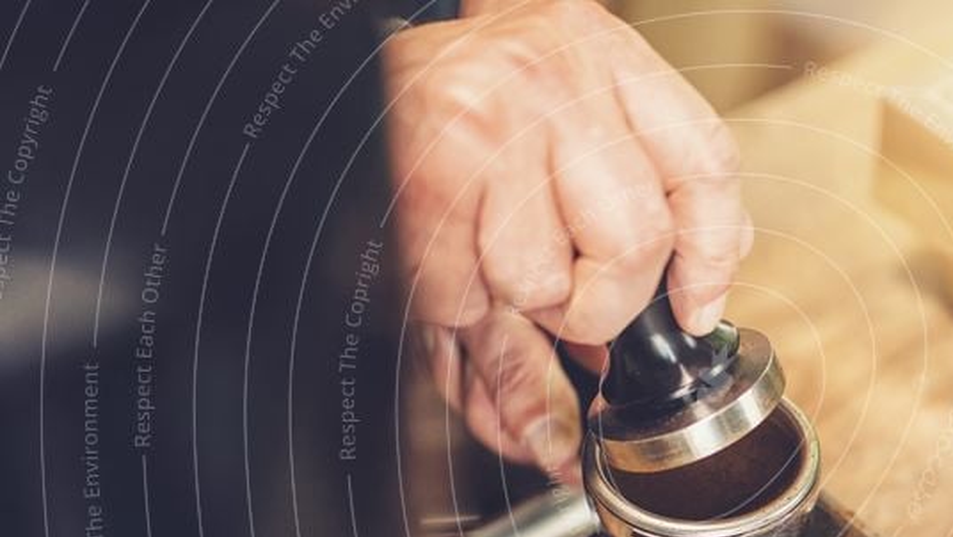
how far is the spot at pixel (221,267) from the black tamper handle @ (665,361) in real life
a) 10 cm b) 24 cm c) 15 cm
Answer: c)
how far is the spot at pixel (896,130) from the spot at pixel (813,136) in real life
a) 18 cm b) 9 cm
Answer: b)
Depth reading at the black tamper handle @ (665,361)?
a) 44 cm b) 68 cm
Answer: b)
